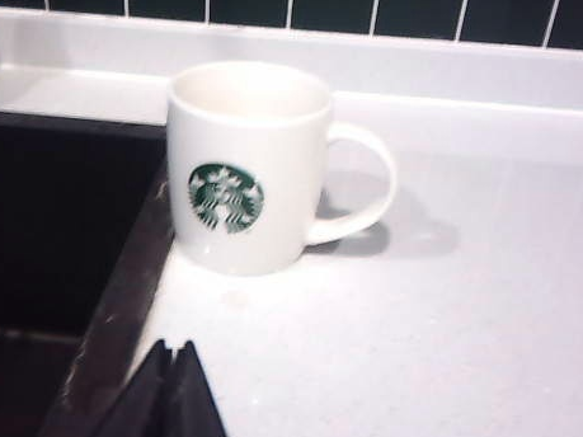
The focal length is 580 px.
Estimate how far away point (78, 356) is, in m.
0.247
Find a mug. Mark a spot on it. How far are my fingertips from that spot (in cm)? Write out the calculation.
Where the fingertips would meet: pixel (180, 364), depth ~ 9.6 cm
Mug: pixel (252, 167), depth ~ 27.1 cm
Forward = object depth - fingertip depth = 27.1 - 9.6 = 17.5 cm
Right of the fingertips ~ 1.7 cm
Down from the fingertips ~ -2.4 cm
Total distance = sqrt(forward**2 + right**2 + down**2) = sqrt(17.5**2 + 1.7**2 + (-2.4)**2) = 17.7 cm
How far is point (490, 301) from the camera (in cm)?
29.7
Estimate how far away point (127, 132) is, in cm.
43.7
